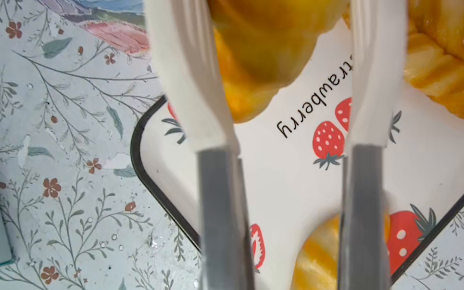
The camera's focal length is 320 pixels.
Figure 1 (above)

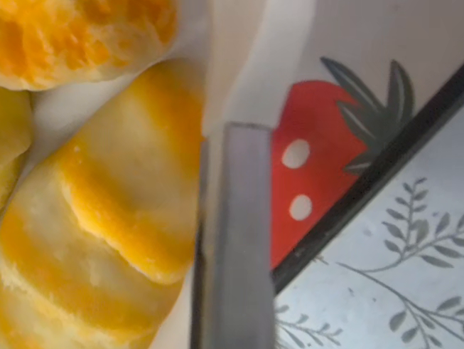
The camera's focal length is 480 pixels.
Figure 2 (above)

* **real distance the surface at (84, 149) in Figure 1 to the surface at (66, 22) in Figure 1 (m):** 0.130
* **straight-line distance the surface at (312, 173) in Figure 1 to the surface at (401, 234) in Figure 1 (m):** 0.098
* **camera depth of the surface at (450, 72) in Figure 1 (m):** 0.250
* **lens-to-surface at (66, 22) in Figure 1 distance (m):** 0.379
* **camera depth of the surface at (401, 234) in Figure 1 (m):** 0.282
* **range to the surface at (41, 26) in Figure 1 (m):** 0.386
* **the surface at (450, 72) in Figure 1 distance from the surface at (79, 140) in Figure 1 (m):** 0.365
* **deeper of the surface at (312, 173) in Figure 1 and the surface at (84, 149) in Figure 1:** surface at (84, 149) in Figure 1
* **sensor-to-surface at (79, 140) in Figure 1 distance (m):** 0.367
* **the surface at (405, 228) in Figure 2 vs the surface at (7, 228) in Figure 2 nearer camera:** surface at (7, 228) in Figure 2
